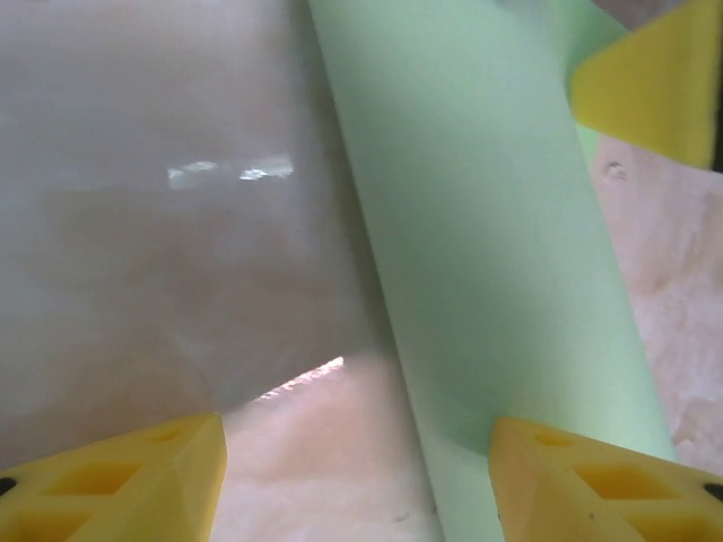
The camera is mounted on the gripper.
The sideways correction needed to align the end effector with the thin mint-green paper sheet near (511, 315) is 3.3 cm to the right.
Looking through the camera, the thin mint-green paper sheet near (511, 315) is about 9.6 cm away.
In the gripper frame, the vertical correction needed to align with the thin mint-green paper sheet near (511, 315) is 2.2 cm up.
